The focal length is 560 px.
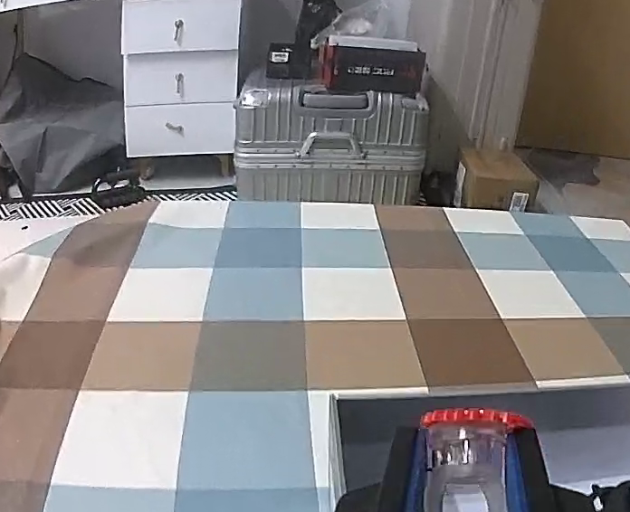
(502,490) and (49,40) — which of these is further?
(49,40)

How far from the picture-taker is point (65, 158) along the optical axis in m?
1.59

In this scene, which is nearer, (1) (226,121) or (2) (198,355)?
(2) (198,355)

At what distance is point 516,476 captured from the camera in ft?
0.31

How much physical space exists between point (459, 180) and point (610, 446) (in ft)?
4.37

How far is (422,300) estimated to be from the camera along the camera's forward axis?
36.4cm

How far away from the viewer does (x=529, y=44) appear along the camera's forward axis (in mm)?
1418

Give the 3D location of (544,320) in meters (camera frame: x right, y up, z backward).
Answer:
(0.151, -0.042, -0.345)

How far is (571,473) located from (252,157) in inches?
47.95

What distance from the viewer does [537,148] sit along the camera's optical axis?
2.10 m

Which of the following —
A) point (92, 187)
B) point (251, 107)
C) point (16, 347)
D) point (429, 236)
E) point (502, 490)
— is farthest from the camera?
point (92, 187)

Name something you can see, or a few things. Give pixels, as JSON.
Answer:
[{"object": "clear ring", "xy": [464, 488]}]

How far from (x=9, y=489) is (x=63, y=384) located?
75mm

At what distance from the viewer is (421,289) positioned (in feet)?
1.24

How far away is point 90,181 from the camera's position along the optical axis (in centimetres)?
162.5

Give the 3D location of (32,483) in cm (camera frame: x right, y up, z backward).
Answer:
(-14.0, -9.9, -22.4)

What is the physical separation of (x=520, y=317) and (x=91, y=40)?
1936 mm

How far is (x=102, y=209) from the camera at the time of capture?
1.54m
